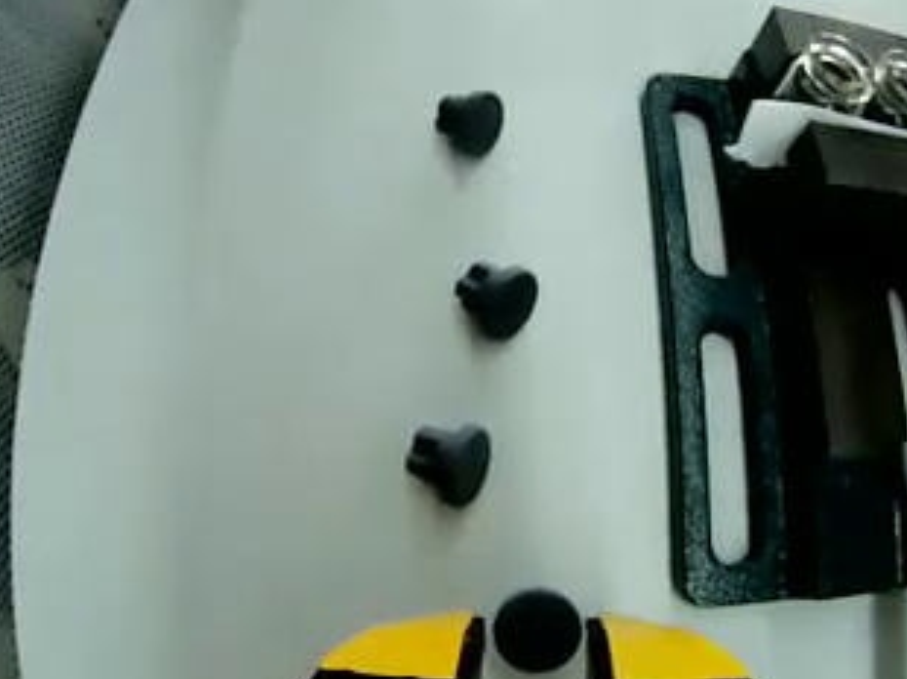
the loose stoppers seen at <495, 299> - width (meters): 0.017
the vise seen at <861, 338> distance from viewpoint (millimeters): 131
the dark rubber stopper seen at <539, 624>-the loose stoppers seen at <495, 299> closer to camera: dark rubber stopper
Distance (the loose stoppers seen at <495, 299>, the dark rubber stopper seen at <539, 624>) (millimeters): 74
